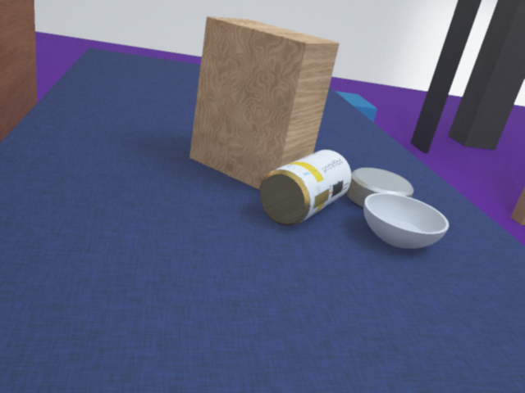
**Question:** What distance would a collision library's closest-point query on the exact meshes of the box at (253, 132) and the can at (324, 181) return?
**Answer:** 0.008 m

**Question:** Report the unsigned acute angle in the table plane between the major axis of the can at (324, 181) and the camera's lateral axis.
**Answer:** 56 deg

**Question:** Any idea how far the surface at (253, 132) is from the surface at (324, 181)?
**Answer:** 0.118 m

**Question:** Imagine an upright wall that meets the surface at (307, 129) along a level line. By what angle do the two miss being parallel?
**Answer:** 0 deg

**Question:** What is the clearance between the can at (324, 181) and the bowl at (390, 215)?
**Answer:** 0.033 m

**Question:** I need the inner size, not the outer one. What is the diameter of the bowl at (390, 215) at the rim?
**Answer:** 0.092 m

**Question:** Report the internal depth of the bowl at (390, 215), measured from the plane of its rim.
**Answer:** 0.027 m

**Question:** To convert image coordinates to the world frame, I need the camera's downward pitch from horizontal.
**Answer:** 25 deg

